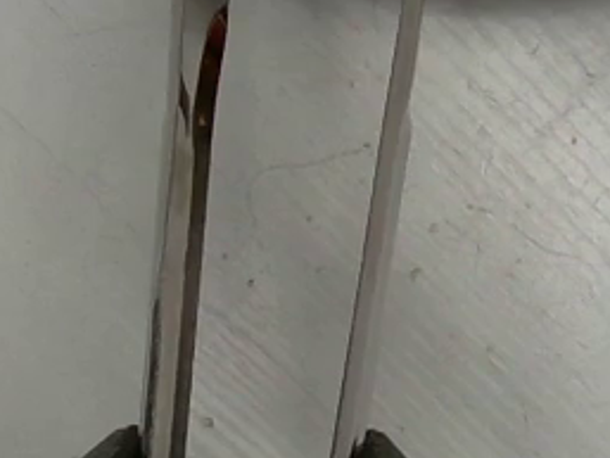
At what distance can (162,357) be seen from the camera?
243 mm

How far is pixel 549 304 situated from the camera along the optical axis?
232 millimetres

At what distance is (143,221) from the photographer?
243mm

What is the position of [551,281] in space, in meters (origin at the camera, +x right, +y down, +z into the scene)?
(0.061, 0.013, 0.232)

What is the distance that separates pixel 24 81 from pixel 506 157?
4.89 inches

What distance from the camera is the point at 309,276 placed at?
238 mm

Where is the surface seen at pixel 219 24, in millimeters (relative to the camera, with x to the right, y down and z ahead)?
(-21, -50, 240)

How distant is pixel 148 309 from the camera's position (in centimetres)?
24.3

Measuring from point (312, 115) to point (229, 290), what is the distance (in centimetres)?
4.9

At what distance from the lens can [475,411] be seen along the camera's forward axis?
23.5cm

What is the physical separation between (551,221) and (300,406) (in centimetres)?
7.9

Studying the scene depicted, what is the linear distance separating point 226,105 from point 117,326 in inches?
2.52

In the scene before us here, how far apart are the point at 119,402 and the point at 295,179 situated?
0.075 m

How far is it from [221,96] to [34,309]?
0.247ft

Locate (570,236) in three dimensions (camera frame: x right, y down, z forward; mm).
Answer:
(65, 2, 231)

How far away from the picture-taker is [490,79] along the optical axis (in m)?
0.232

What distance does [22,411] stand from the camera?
248 mm

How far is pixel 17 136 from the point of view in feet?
0.807
